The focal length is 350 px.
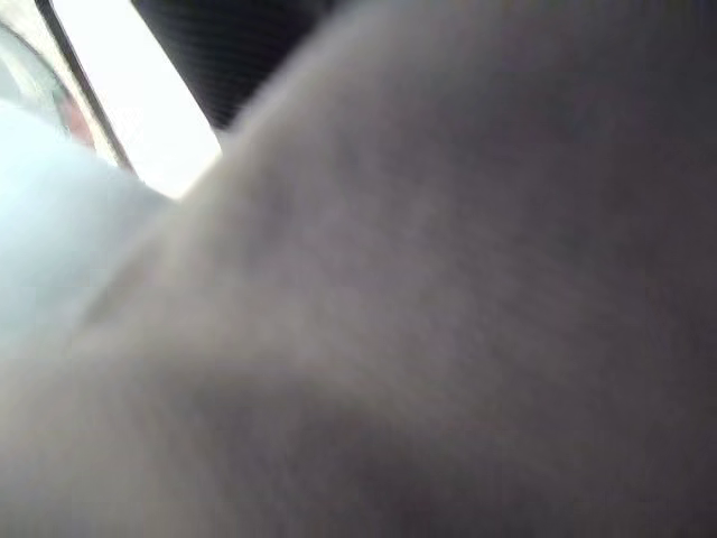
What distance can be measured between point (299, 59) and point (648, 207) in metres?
0.06

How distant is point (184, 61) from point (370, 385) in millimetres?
79

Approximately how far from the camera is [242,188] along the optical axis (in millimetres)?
77

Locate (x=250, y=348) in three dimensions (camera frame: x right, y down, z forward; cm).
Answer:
(-2.1, 1.1, 6.4)

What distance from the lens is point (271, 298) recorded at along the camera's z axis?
64mm

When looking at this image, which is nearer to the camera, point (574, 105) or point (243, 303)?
point (574, 105)

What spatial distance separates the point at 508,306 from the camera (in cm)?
6.1

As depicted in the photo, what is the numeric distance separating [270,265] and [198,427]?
2.8 cm

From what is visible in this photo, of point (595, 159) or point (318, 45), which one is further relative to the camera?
point (318, 45)

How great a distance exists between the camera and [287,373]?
5.8 cm

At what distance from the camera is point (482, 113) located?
0.116 feet

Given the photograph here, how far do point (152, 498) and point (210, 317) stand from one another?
44mm

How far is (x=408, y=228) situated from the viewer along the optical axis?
0.201 feet

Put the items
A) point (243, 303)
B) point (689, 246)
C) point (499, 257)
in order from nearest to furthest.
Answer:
point (689, 246)
point (499, 257)
point (243, 303)

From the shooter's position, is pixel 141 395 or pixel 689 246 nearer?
pixel 689 246

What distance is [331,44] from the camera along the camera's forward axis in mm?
64

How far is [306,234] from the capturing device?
69 millimetres

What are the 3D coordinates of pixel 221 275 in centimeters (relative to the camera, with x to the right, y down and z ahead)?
(-2.9, -0.3, 7.1)

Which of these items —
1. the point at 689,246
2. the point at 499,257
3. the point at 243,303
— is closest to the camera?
the point at 689,246

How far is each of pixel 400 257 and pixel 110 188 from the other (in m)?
0.09

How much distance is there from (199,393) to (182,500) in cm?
3.5

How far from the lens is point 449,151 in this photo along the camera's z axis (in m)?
0.04

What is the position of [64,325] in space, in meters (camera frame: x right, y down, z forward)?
(-0.074, 0.009, 0.087)
